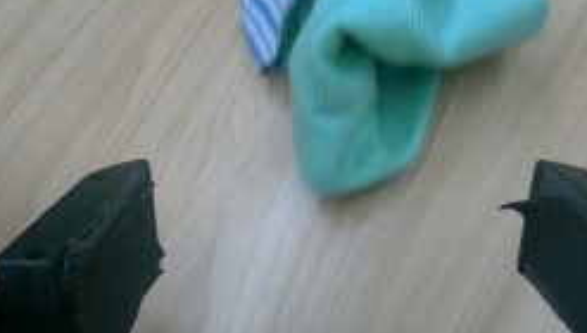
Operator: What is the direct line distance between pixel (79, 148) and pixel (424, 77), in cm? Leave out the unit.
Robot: 18.0
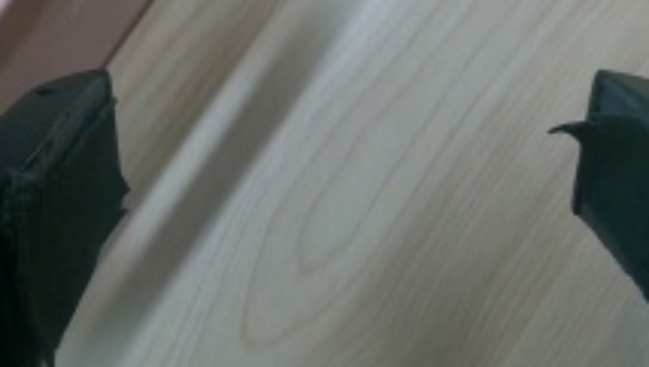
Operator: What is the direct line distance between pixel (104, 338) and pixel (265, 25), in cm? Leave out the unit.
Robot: 8.9
